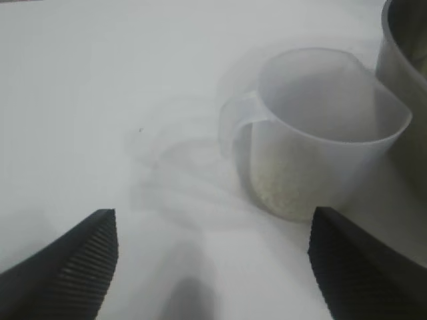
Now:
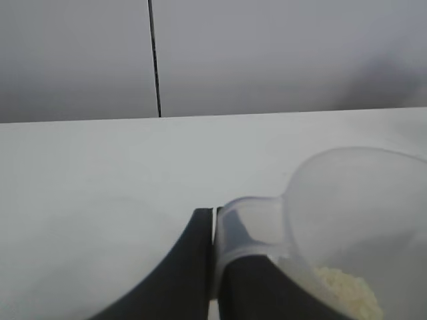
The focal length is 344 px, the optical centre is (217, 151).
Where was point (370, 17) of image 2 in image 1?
out of view
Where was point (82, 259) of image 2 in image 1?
[55, 101]
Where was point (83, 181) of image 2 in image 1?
[45, 44]
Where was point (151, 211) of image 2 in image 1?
[116, 63]
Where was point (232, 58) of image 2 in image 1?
out of view
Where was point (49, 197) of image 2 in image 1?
[13, 58]
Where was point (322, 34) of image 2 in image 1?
out of view
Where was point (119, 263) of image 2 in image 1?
[91, 102]
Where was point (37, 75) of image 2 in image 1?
out of view
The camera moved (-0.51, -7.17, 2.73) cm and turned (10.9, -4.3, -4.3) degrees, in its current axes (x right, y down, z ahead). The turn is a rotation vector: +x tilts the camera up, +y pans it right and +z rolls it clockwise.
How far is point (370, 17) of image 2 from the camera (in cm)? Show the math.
Same point in image 1: out of view, so can't triangulate
Estimated depth ≈ 40.4 cm
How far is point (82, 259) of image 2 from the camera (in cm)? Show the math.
Same point in image 1: (55, 101)
Lens distortion: small
Without the rotation = (55, 101) rotated by (-10.9, 4.3, 4.3) degrees = (89, 157)
Parallax in y = 157 − 259 = -102 px
Pixels from centre = 157 − 151 = 6 px
Depth = (focal length × move down − pixels from centre × move ahead) ÷ parallax = (344 × (-7.17) − 6 × 2.73) ÷ (-102) = (-2466.48 − 16.38) ÷ (-102) = -2482.86 ÷ (-102) = 24.3 cm
